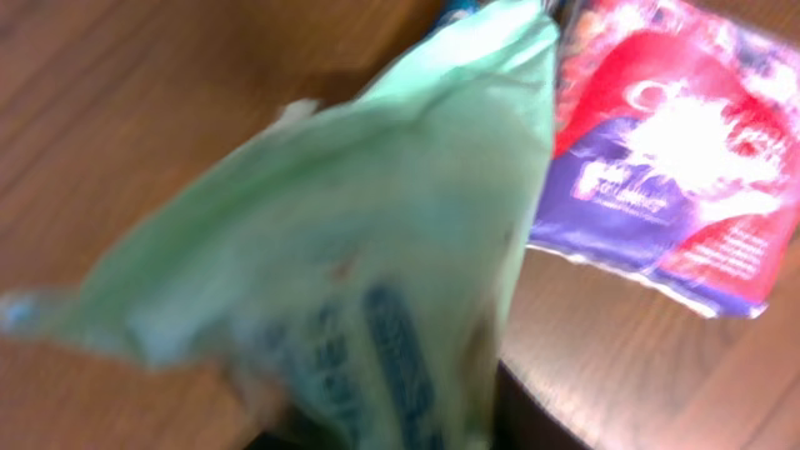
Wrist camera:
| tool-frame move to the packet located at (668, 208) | Right 4.7 in, up 0.1 in, forward 3.7 in. |
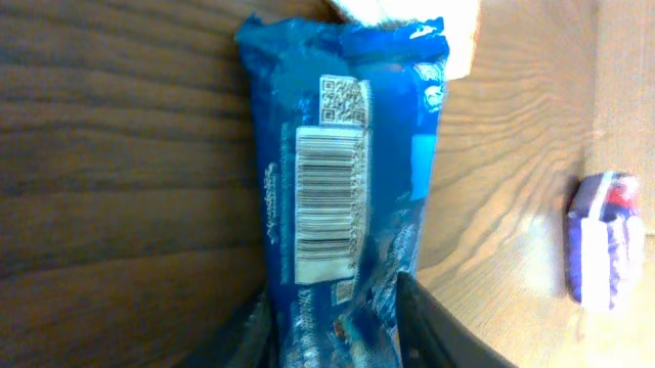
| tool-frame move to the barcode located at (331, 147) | Right 0.1 in, up 1.8 in, forward 0.0 in. |
